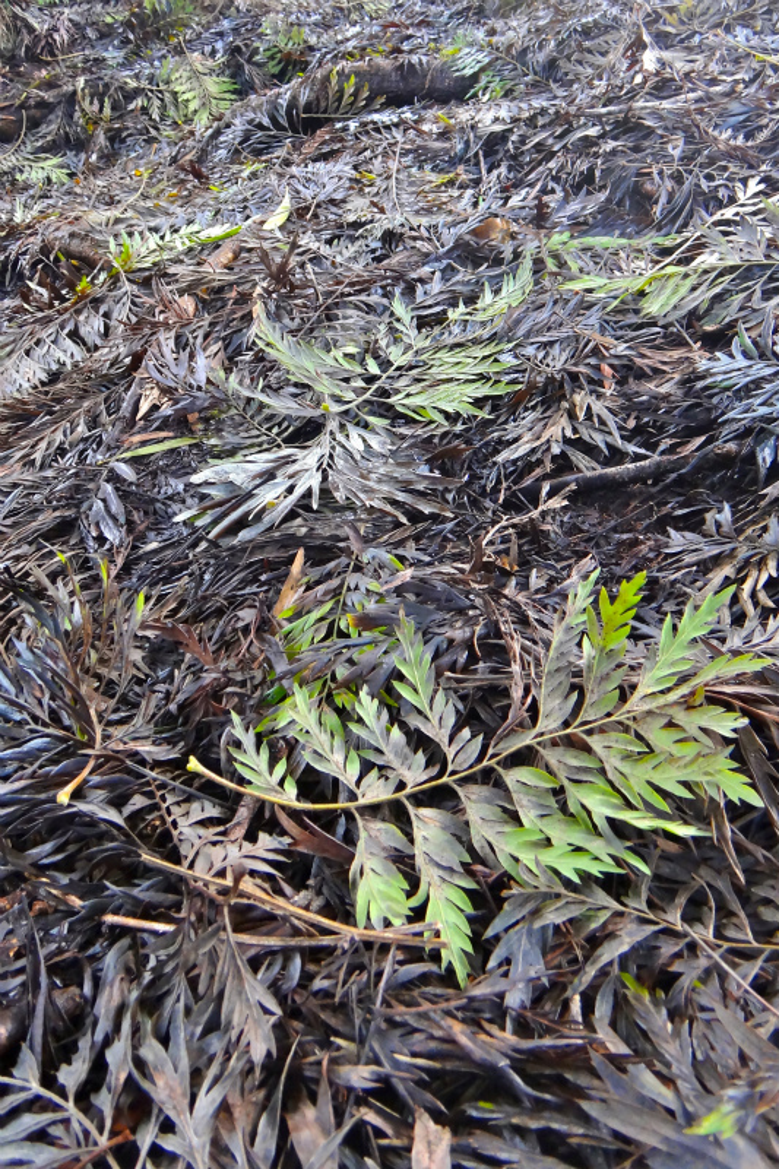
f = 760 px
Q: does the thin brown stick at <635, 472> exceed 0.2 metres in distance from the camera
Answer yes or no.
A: yes
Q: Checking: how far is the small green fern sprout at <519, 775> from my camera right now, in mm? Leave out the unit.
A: 322
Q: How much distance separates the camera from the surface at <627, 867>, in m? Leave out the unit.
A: 0.31
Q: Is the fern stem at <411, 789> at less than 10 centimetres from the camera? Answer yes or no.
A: no
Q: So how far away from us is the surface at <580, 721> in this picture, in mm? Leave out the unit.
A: 331
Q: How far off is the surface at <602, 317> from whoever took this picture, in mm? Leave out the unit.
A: 541
